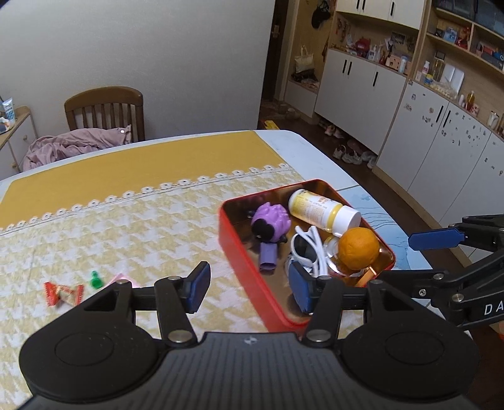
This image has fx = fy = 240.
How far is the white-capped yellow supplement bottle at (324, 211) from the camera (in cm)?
33.3
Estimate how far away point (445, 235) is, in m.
0.15
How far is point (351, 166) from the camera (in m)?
2.02
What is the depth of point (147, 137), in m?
1.14
